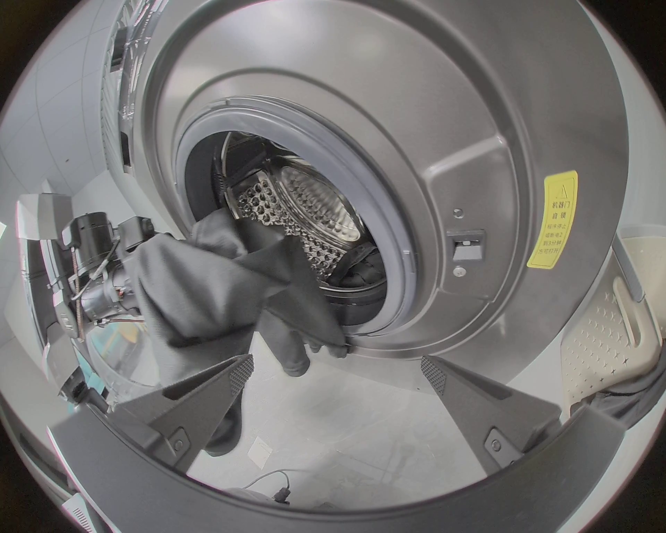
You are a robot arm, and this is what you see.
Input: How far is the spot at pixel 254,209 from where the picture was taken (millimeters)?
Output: 455
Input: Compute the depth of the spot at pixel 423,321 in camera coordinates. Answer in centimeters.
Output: 16.6
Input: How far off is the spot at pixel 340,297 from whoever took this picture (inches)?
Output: 12.8
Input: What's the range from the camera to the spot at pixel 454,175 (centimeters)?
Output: 7.0
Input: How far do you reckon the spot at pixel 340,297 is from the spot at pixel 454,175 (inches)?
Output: 10.9
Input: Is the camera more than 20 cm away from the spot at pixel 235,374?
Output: no
